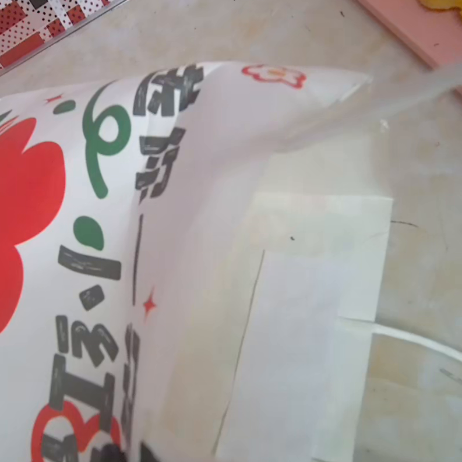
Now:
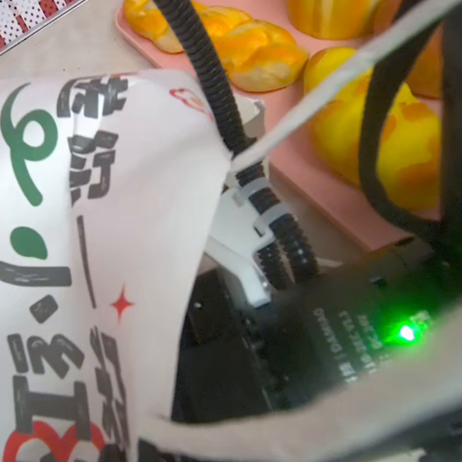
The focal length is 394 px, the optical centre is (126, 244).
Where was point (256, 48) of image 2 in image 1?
out of view
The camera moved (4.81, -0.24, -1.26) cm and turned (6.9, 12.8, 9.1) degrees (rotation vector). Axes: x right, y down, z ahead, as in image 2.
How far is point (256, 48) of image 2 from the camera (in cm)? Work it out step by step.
Same point in image 1: out of view, so can't triangulate
Estimated depth ≈ 29.0 cm
